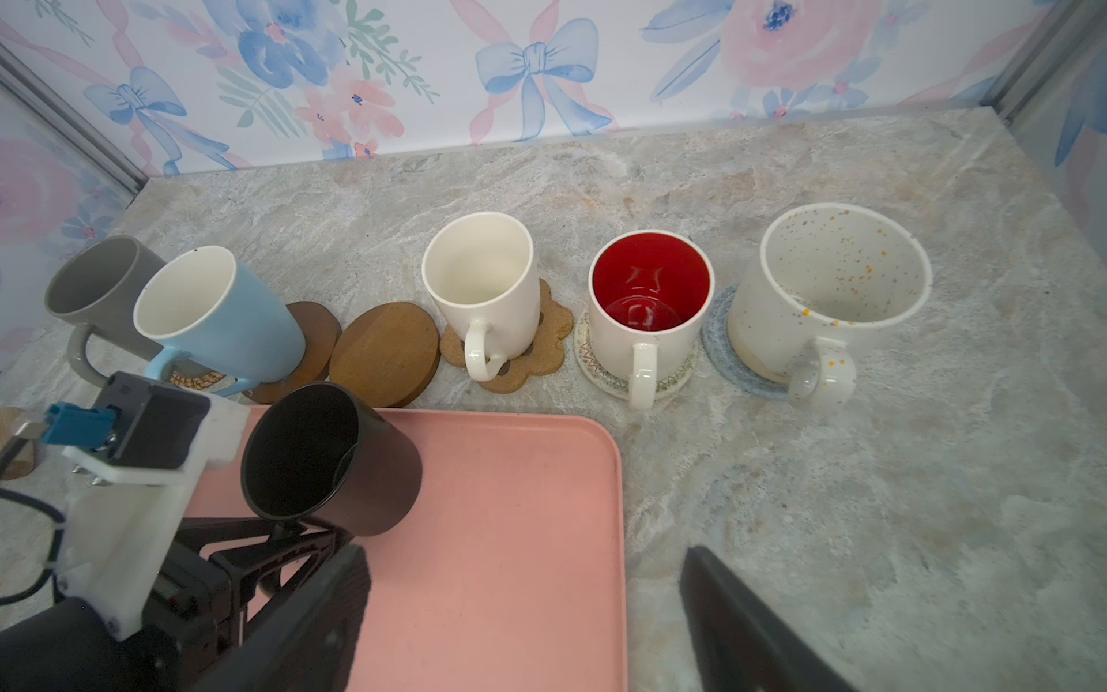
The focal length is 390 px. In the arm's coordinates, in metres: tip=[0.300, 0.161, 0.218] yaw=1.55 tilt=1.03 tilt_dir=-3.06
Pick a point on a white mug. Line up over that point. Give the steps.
White mug: at (478, 258)
Going straight down, the gripper lands at: (571, 589)
Error right in the image ≈ -0.055 m
Error up in the image ≈ 0.219 m
Image right, in the arm's axes = (cos(yaw), sin(yaw)) = (cos(1.55), sin(1.55)) = (0.021, 1.000)
Image up, in the arm's axes = (-sin(yaw), cos(yaw)) = (-1.000, 0.021)
Move = error right * image right + error up * image up = -0.055 * (0.021, 1.000) + 0.219 * (-1.000, 0.021) = (-0.220, -0.050) m
Target = tip + move = (0.300, 0.161) + (-0.220, -0.050) = (0.080, 0.111) m
Distance to move = sqrt((-0.220)^2 + (-0.050)^2) = 0.226 m
Lined up already (within 0.02 m)? 0.226 >= 0.02, so no
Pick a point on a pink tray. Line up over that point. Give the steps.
Pink tray: at (497, 597)
Going straight down, the gripper lands at: (571, 589)
Error right in the image ≈ -0.051 m
Error up in the image ≈ -0.003 m
Image right, in the arm's axes = (cos(yaw), sin(yaw)) = (cos(1.55), sin(1.55)) = (0.021, 1.000)
Image up, in the arm's axes = (-sin(yaw), cos(yaw)) = (-1.000, 0.021)
Move = error right * image right + error up * image up = -0.051 * (0.021, 1.000) + (-0.003) * (-1.000, 0.021) = (0.002, -0.051) m
Target = tip + move = (0.300, 0.161) + (0.002, -0.051) = (0.302, 0.110) m
Distance to move = sqrt(0.002^2 + (-0.051)^2) = 0.051 m
Lined up already (within 0.02 m)? 0.051 >= 0.02, so no
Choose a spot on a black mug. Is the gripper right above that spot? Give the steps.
Black mug: at (328, 462)
Going straight down, the gripper lands at: (571, 589)
Error right in the image ≈ -0.187 m
Error up in the image ≈ 0.085 m
Image right, in the arm's axes = (cos(yaw), sin(yaw)) = (cos(1.55), sin(1.55)) = (0.021, 1.000)
Image up, in the arm's axes = (-sin(yaw), cos(yaw)) = (-1.000, 0.021)
Move = error right * image right + error up * image up = -0.187 * (0.021, 1.000) + 0.085 * (-1.000, 0.021) = (-0.089, -0.185) m
Target = tip + move = (0.300, 0.161) + (-0.089, -0.185) = (0.211, -0.024) m
Distance to move = sqrt((-0.089)^2 + (-0.185)^2) = 0.205 m
Lined up (within 0.02 m)? 0.205 >= 0.02, so no
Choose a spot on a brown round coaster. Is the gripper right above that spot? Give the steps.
Brown round coaster: at (386, 349)
Going straight down, the gripper lands at: (571, 589)
Error right in the image ≈ -0.161 m
Error up in the image ≈ 0.188 m
Image right, in the arm's axes = (cos(yaw), sin(yaw)) = (cos(1.55), sin(1.55)) = (0.021, 1.000)
Image up, in the arm's axes = (-sin(yaw), cos(yaw)) = (-1.000, 0.021)
Move = error right * image right + error up * image up = -0.161 * (0.021, 1.000) + 0.188 * (-1.000, 0.021) = (-0.191, -0.157) m
Target = tip + move = (0.300, 0.161) + (-0.191, -0.157) = (0.109, 0.004) m
Distance to move = sqrt((-0.191)^2 + (-0.157)^2) = 0.247 m
Lined up (within 0.02 m)? 0.247 >= 0.02, so no
